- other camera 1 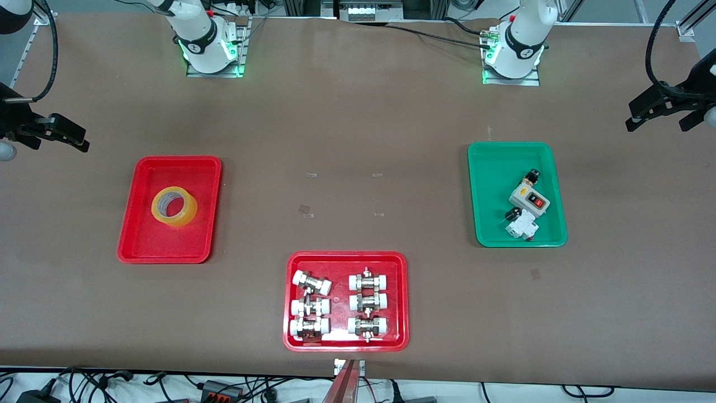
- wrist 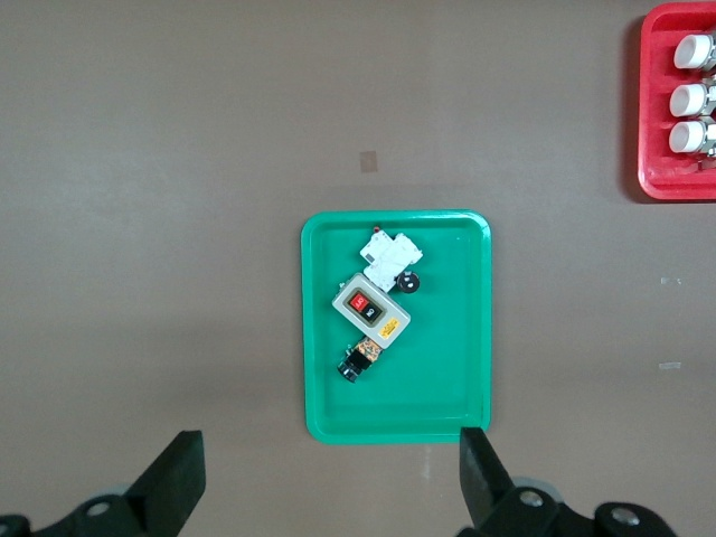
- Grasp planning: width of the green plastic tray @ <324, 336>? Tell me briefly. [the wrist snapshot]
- The width across the green plastic tray @ <324, 336> works out to 10.4 inches.
